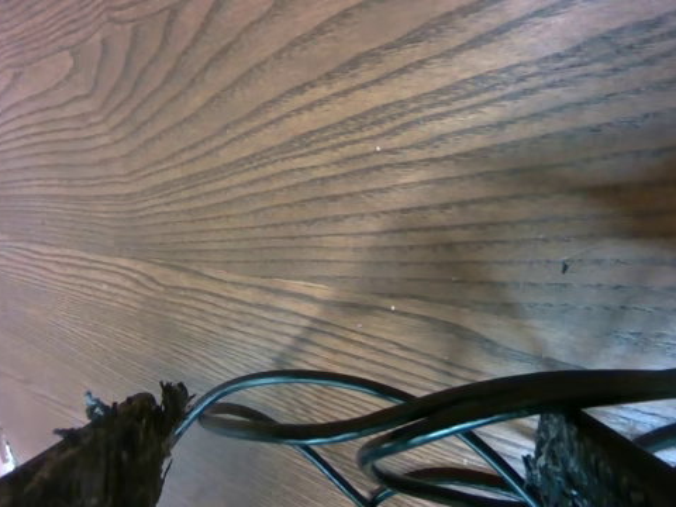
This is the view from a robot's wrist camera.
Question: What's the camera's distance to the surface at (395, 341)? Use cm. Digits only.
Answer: 17.7

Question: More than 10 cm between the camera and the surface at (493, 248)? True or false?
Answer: True.

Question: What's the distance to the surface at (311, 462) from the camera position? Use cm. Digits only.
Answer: 23.2

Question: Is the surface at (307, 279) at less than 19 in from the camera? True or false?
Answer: True.

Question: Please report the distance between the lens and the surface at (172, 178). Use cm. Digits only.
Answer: 23.5

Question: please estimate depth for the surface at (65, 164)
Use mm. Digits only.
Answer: 305

